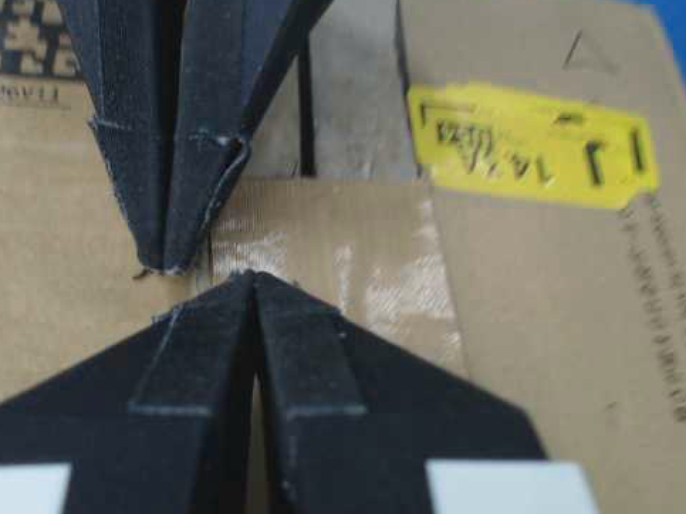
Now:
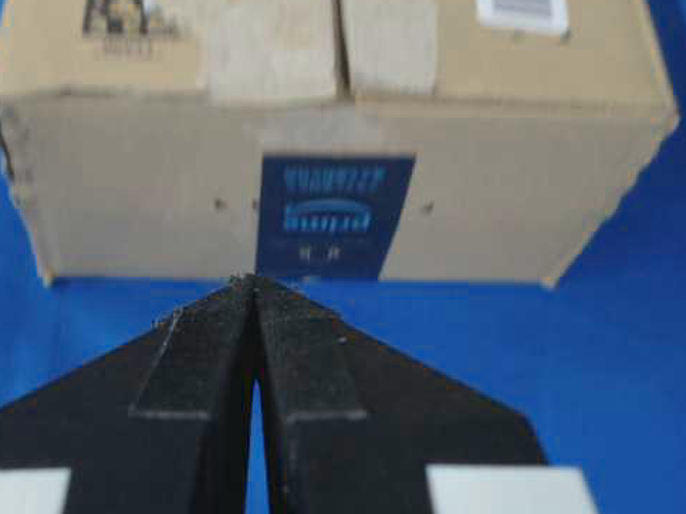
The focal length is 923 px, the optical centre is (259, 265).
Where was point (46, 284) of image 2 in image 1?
out of view
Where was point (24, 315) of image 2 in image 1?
out of view
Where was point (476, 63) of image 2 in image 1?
out of view
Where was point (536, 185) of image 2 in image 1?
out of view
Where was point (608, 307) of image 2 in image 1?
out of view
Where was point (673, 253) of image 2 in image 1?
out of view
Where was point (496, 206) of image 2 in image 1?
out of view
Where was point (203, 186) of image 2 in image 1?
out of view
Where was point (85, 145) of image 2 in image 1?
out of view
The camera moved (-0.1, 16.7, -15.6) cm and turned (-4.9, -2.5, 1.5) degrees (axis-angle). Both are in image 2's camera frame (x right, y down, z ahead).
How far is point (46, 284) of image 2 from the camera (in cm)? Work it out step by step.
In image 1: out of view, so can't triangulate
Depth by eye ≈ 34.6 cm
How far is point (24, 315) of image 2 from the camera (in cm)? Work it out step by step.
In image 1: out of view, so can't triangulate
Depth by eye ≈ 34.2 cm
